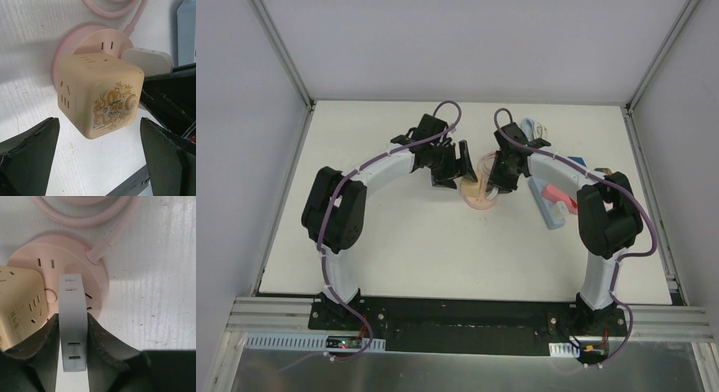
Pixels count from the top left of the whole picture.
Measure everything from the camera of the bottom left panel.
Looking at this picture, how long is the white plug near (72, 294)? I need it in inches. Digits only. 2.8
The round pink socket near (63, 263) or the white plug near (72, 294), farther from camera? round pink socket
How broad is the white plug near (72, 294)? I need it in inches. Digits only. 0.7
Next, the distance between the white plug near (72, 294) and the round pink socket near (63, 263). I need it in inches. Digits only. 1.3
